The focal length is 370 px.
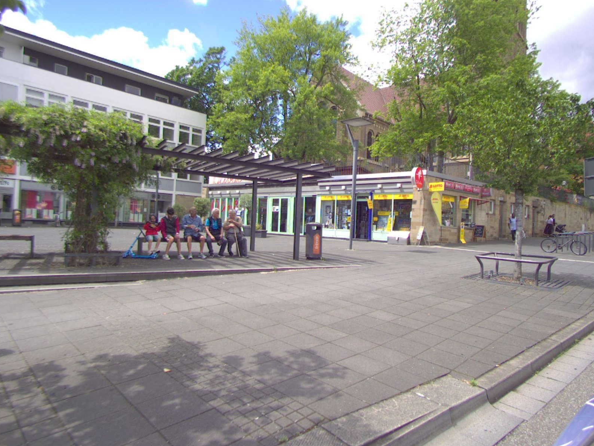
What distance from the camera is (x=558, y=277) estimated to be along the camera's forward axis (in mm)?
8873

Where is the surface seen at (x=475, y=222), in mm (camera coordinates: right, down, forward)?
(10556, -14, 21753)

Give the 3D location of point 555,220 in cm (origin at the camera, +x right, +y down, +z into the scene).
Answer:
(1917, -14, 2726)

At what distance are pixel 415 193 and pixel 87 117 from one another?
15378mm

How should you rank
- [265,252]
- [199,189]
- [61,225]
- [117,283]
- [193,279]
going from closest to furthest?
[117,283]
[193,279]
[61,225]
[265,252]
[199,189]

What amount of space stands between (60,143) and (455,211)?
19.0 m

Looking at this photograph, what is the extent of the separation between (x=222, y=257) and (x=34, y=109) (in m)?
5.09

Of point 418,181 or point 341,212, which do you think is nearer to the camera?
point 418,181

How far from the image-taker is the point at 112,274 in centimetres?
660

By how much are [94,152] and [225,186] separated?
2264cm

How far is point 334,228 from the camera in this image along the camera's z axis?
22413 millimetres

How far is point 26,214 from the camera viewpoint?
27.5 meters

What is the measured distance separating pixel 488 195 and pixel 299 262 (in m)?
17.8

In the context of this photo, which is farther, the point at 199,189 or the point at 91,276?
the point at 199,189

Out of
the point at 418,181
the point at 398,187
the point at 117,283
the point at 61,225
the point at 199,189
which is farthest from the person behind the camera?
the point at 199,189

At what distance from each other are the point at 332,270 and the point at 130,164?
5008 mm

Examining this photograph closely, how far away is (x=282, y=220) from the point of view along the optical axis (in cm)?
2980

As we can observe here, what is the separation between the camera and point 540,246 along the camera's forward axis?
1829 centimetres

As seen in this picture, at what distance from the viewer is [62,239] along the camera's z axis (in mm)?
7341

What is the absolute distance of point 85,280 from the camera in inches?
252

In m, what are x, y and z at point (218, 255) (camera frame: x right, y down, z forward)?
(-2.19, 0.88, 10.35)

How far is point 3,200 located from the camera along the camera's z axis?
95.5ft

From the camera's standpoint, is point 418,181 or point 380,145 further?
point 380,145
